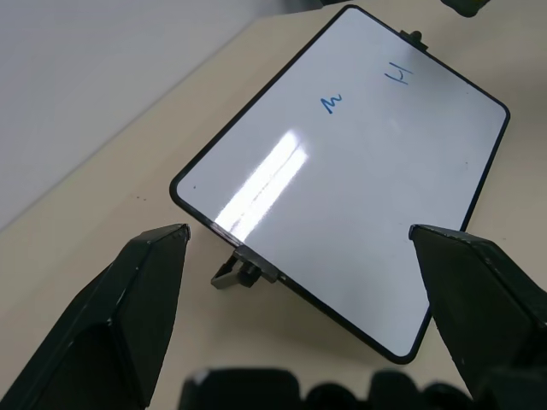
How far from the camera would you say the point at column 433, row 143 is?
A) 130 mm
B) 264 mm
B) 264 mm
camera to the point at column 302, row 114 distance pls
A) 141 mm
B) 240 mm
B) 240 mm
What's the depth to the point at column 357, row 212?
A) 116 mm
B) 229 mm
B) 229 mm
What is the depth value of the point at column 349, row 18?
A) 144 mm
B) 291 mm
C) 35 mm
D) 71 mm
B) 291 mm
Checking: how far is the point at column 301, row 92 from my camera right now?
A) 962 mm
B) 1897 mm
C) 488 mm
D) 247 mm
D) 247 mm
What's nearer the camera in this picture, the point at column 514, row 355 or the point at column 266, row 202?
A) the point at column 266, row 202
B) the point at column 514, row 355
B) the point at column 514, row 355
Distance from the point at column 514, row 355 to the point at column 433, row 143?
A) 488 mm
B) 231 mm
B) 231 mm
